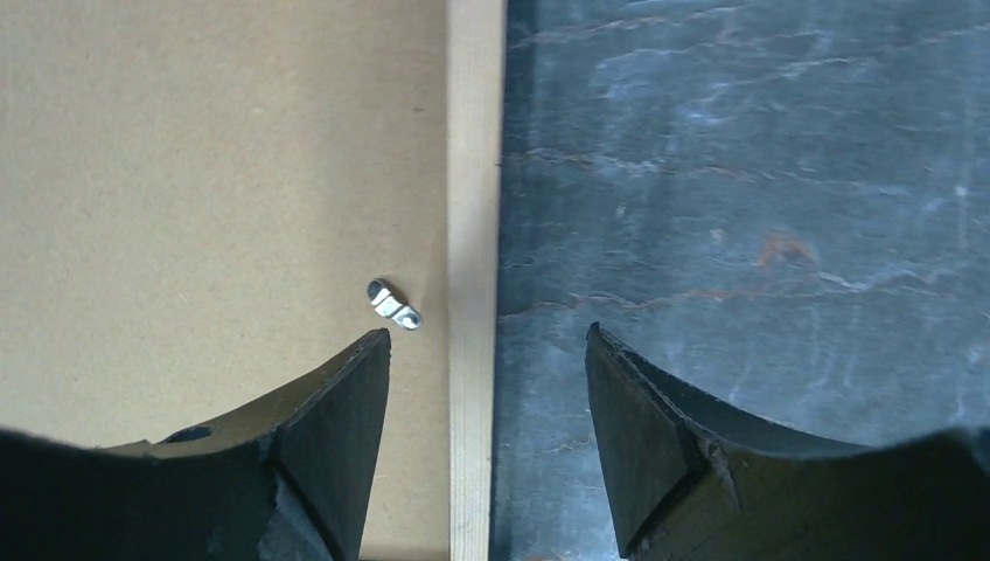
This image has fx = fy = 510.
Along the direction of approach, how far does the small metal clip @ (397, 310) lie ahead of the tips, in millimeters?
25 millimeters.

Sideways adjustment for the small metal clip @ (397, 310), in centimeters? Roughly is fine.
3 centimeters left.

